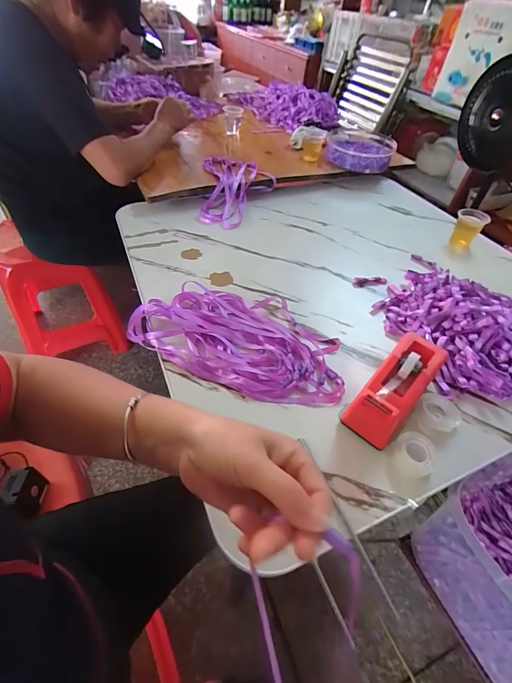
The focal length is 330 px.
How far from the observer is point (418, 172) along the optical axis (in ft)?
6.564

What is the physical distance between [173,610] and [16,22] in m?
1.399

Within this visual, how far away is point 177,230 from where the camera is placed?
727 millimetres

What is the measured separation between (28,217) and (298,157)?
84.3 centimetres

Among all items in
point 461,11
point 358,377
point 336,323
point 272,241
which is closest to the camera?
point 358,377

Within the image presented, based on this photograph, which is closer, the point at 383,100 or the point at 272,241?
the point at 272,241

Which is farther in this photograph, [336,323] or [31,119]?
[31,119]

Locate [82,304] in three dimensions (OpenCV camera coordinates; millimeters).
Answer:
(-863, -185, 1626)

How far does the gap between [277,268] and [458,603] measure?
27.57 inches

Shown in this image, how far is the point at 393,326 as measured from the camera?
54.9 centimetres

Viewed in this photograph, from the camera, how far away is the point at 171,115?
3.030 ft

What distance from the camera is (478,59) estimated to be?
144.6 cm

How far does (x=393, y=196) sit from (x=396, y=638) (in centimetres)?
118.2

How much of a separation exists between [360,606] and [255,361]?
32.43 inches

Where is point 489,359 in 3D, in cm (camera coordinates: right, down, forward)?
(34.8, 2.6, 48.5)

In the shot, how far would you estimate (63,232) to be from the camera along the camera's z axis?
100.7 cm

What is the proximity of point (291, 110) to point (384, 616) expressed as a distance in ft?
5.482

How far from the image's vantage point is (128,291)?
1461 mm

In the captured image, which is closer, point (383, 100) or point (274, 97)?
point (274, 97)

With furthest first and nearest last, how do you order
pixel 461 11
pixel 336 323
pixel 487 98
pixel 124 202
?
1. pixel 461 11
2. pixel 487 98
3. pixel 124 202
4. pixel 336 323

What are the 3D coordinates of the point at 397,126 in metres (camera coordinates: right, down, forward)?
(0.894, -1.354, 2.055)

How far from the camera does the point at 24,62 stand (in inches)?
27.13

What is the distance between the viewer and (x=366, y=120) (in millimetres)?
2214
